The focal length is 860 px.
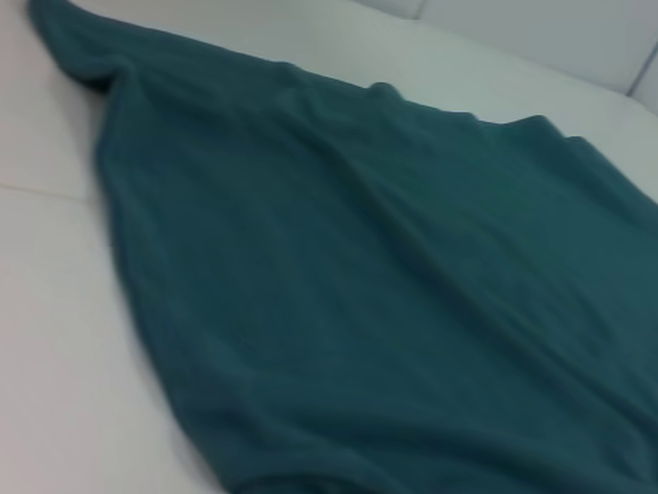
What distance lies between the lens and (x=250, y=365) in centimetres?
31.6

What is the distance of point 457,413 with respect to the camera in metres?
0.341

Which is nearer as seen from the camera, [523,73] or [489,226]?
[489,226]

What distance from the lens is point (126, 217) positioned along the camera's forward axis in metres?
0.368

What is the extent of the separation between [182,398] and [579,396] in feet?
0.648

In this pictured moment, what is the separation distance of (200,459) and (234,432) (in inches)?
0.52

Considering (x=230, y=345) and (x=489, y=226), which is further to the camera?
(x=489, y=226)

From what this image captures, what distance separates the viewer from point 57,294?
12.25 inches

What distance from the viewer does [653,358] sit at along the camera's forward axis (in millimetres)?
470

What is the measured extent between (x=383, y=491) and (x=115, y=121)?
0.255m

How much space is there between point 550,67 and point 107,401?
98.3 cm

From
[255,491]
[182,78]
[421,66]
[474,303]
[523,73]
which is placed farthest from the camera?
[523,73]

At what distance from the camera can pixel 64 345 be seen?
290mm

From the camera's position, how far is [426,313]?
405mm

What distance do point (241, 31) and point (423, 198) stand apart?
24.9 cm

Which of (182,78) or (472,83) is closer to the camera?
(182,78)

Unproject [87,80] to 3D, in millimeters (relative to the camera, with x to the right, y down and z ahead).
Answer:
(-133, -92, 478)

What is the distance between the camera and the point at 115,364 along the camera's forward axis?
11.50 inches

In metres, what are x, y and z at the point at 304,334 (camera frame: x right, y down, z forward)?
(-0.010, 0.035, 0.348)

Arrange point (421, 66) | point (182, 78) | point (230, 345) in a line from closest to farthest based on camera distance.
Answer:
1. point (230, 345)
2. point (182, 78)
3. point (421, 66)

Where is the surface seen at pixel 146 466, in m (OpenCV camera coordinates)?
(-0.054, 0.065, 0.259)

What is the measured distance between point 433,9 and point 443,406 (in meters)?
0.781

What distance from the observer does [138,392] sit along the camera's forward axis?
28.5 cm
